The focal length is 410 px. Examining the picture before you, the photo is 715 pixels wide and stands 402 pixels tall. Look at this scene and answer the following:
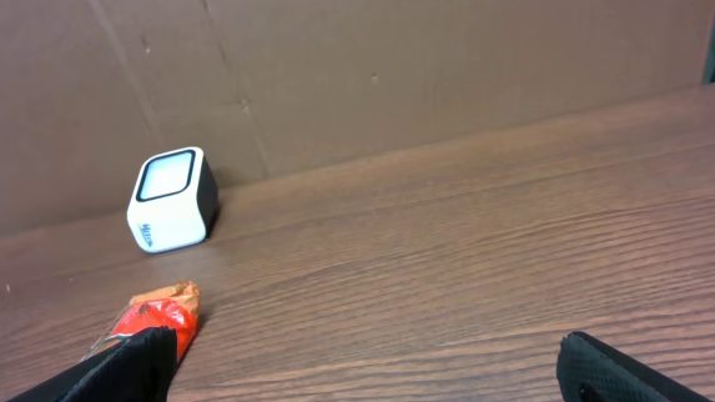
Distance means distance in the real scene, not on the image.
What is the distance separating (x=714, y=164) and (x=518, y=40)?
0.28m

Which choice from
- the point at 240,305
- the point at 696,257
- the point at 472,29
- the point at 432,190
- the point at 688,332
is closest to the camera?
the point at 688,332

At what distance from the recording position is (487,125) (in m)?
0.62

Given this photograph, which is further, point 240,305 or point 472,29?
point 472,29

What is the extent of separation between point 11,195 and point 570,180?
0.83 metres

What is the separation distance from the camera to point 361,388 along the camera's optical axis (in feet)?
0.93

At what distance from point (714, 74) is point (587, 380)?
2.428 ft

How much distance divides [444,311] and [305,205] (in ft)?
0.89

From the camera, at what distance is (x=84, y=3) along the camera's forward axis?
1.751 ft

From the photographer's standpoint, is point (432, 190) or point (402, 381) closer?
point (402, 381)

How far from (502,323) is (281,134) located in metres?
0.44

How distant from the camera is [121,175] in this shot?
65.3 centimetres

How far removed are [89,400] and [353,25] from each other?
21.81 inches

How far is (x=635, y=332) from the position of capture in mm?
270

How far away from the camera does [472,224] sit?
0.42 m

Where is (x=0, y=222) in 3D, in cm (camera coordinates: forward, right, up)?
(69.1, -60.1, -3.7)

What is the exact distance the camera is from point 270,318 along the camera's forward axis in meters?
0.37

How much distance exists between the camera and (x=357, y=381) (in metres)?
0.29

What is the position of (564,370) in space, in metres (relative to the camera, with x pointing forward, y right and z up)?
(0.091, 0.048, -0.039)

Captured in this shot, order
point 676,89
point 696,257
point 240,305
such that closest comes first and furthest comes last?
point 696,257, point 240,305, point 676,89

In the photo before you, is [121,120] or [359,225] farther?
[121,120]

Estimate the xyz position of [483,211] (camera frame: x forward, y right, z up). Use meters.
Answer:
(0.437, 0.137, -0.012)

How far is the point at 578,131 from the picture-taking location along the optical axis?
55.0cm
